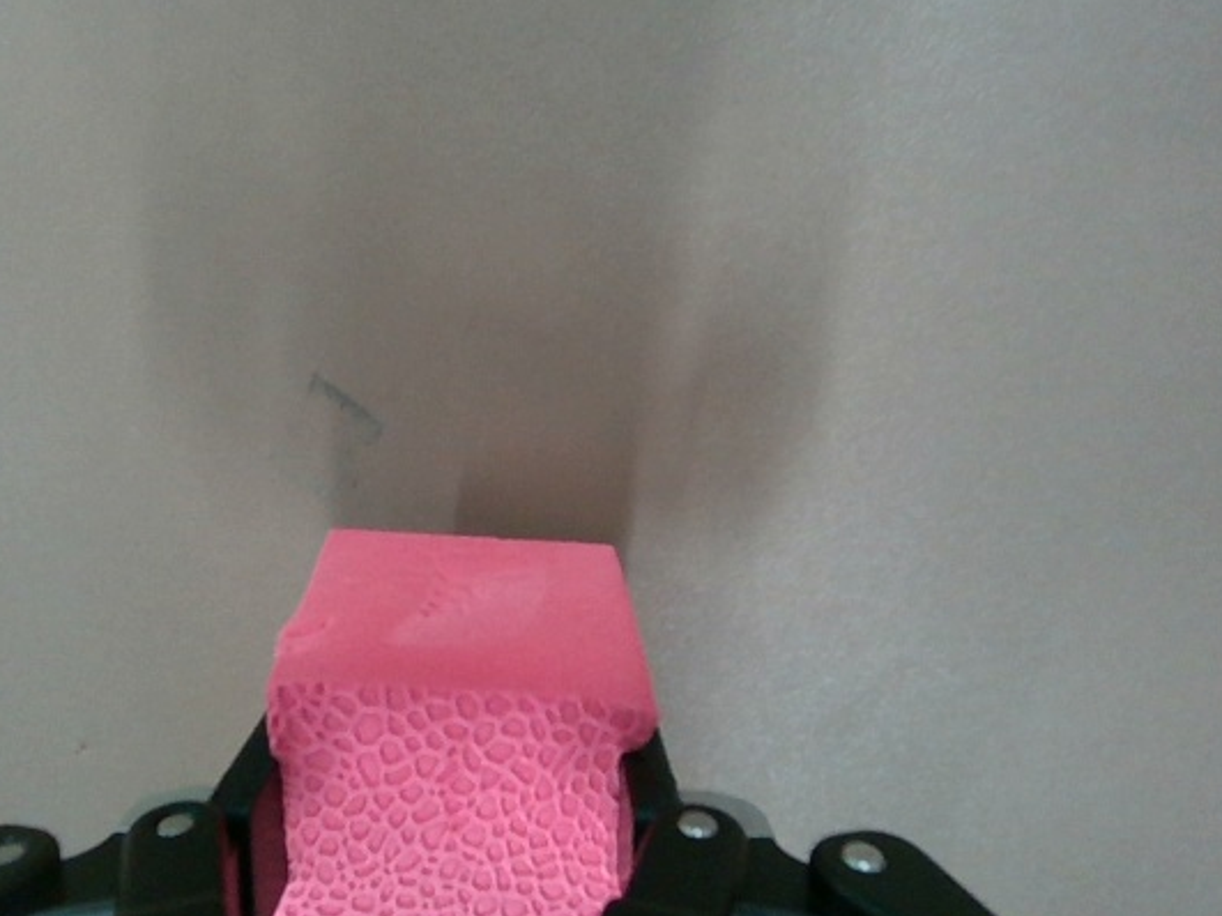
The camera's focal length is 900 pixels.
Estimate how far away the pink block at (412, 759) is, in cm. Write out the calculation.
Physical size: about 5.1 cm
Edge pixels: (280, 757), (618, 763)
Size in pixels = sqrt((618 - 280)^2 + (763 - 757)^2) = 338 px
Distance from the camera = focal length * physical size / size in pixels = 900 * 5.1 / 338 = 13.6 cm
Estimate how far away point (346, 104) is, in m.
0.19
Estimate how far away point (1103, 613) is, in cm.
17.8
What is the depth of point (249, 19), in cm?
18.7
